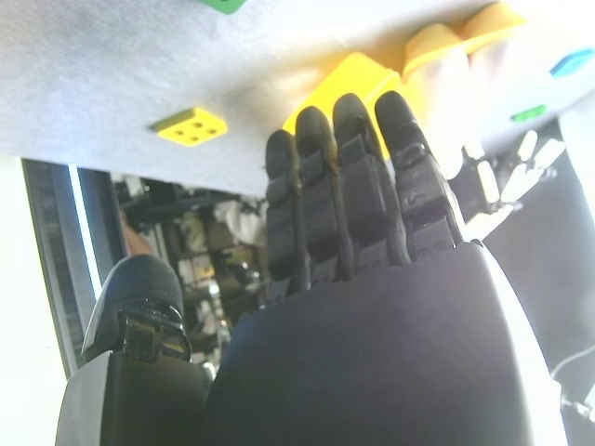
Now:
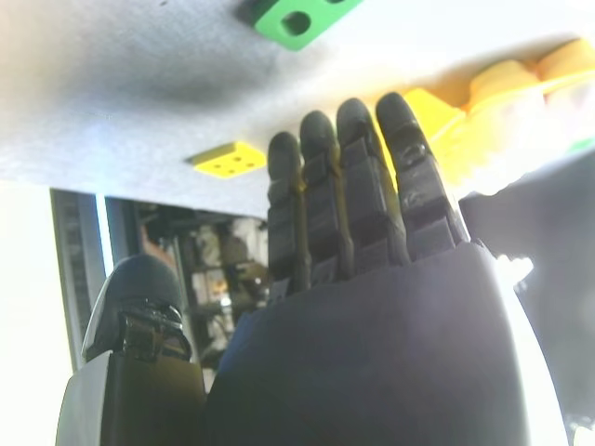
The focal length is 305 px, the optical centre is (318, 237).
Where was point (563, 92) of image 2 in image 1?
[484, 50]
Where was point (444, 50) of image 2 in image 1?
[373, 14]
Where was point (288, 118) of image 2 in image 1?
[240, 81]
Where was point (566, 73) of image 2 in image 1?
[486, 33]
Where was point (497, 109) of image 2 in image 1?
[426, 68]
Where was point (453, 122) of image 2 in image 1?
[385, 81]
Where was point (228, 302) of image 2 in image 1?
[216, 289]
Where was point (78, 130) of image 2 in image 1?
[43, 96]
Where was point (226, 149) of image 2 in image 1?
[186, 114]
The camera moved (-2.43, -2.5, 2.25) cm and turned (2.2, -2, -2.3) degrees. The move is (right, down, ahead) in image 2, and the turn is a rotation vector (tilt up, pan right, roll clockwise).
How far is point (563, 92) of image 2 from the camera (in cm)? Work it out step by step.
Match in image 1: (484, 50)
Lens distortion: small
Corrected for the turn = (484, 50) rotated by (-2.2, 2, 2.3) degrees = (501, 69)
Parallax in x = 501 − 563 = -62 px
Pixels from centre = 501 − 318 = 183 px
Depth = (focal length × move right − pixels from centre × move ahead) ÷ parallax = (305 × (-2.43) − 183 × 2.25) ÷ (-62) = (-741.15 − 411.75) ÷ (-62) = -1152.9 ÷ (-62) = 18.6 cm
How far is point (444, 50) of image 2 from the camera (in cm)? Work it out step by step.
Match in image 1: (373, 14)
Lens distortion: small
Corrected for the turn = (373, 14) rotated by (-2.2, 2, 2.3) degrees = (391, 32)
Parallax in x = 391 − 444 = -53 px
Pixels from centre = 391 − 318 = 73 px
Depth = (focal length × move right − pixels from centre × move ahead) ÷ parallax = (305 × (-2.43) − 73 × 2.25) ÷ (-53) = (-741.15 − 164.25) ÷ (-53) = -905.4 ÷ (-53) = 17.1 cm
